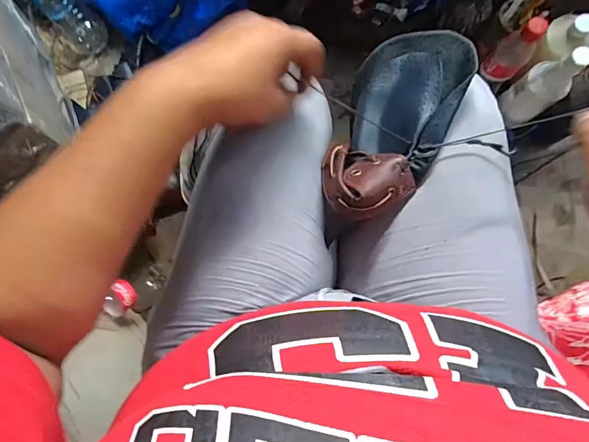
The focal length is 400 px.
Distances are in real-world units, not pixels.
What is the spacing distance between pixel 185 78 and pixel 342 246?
0.219m

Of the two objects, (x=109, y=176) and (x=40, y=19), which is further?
(x=40, y=19)

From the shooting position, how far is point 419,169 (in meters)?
0.338

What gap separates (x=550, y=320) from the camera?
0.524 metres

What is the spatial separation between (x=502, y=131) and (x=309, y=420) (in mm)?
338

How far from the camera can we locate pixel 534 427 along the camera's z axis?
15.0cm

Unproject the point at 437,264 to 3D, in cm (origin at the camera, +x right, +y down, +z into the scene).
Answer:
(11.1, 3.6, 33.0)

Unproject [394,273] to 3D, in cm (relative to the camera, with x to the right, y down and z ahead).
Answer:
(8.1, 4.5, 34.0)

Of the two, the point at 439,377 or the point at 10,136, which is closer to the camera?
the point at 439,377

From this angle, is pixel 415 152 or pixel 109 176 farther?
pixel 415 152

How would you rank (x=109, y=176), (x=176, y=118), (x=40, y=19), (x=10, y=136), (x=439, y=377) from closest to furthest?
(x=439, y=377) < (x=109, y=176) < (x=176, y=118) < (x=10, y=136) < (x=40, y=19)

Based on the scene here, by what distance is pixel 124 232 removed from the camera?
0.771 ft

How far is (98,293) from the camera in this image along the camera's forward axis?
0.777 feet

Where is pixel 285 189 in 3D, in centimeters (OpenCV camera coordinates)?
(-0.9, -2.5, 34.5)

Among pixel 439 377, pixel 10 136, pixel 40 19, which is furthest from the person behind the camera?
pixel 40 19

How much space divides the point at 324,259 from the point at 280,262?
52 mm

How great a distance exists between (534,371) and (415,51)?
10.52 inches

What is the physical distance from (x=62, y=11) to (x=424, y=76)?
2.647 feet

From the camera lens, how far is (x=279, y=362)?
0.684ft

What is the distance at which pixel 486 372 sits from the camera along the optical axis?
207mm

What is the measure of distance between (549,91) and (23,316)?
2.613 feet

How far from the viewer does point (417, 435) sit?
0.143m

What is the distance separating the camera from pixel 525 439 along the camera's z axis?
14.4 centimetres
